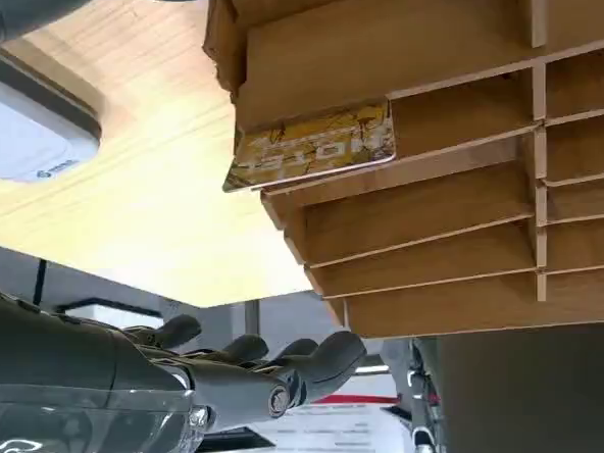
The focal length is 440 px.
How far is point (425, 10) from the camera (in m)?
0.151
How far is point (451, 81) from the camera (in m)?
0.139
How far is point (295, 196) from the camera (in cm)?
21.1
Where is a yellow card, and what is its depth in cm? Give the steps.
Pixel: (311, 146)
Edge pixels: (233, 160), (393, 130)
Apparent size = √((393 - 233)² + (160 - 130)²) = 163 px
Physical size ≈ 5.3 cm
Distance = focal length × physical size / apparent size = 440 × 5.3 / 163 = 14.3 cm
